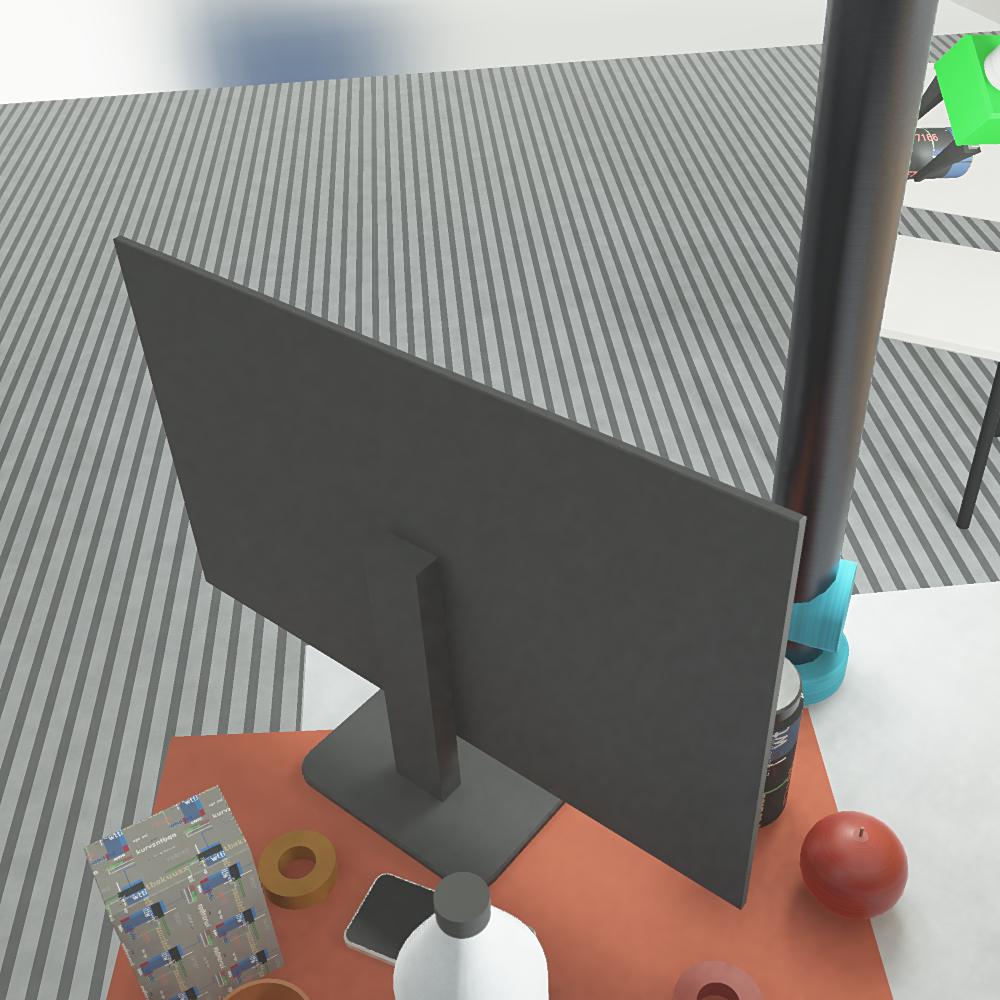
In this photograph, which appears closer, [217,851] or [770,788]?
[217,851]

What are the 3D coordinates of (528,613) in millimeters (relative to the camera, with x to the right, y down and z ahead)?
(20, 81, 846)

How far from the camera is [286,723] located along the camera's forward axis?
225.2 centimetres

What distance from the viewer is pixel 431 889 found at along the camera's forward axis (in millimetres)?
972

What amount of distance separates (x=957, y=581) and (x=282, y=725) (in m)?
1.416

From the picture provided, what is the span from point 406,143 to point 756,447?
86.88 inches

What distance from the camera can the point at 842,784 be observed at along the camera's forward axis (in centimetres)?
104.5

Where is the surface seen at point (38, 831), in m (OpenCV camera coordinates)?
(-0.815, 0.585, 2.083)

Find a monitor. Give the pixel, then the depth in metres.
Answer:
(479,585), 0.867 metres

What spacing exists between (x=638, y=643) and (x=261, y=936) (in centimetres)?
37.9

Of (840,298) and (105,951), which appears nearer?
(840,298)

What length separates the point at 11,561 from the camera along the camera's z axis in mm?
2656

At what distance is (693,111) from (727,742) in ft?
13.687

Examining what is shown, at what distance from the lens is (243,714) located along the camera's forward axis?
227.4cm

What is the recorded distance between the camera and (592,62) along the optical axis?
16.519ft

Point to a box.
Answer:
(187, 901)

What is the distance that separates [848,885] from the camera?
2.952ft

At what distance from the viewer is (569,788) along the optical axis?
937mm

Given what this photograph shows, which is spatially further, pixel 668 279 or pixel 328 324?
pixel 668 279
